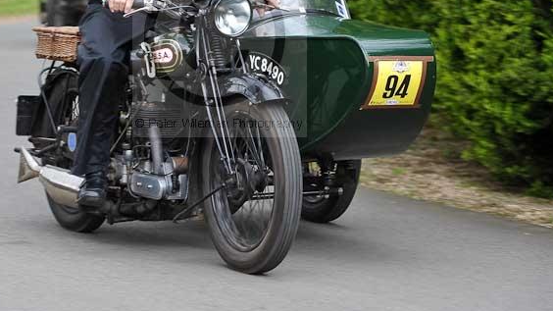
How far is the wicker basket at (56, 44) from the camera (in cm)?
1077.3
